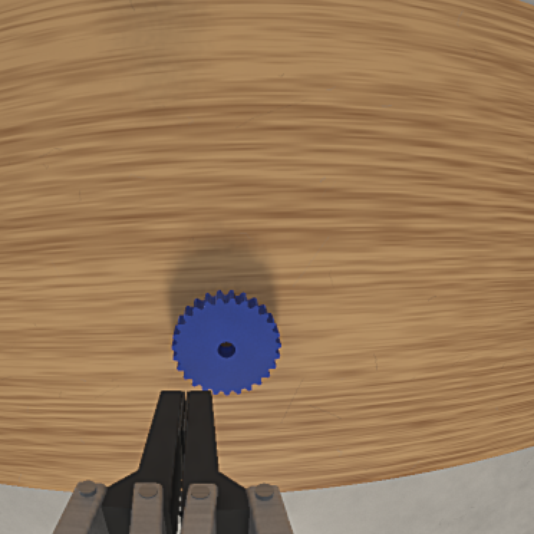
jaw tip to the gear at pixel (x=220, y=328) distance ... 5 cm
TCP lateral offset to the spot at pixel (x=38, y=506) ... left: 11 cm
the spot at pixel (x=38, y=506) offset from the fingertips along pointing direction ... 6 cm
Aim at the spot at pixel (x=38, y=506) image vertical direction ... down
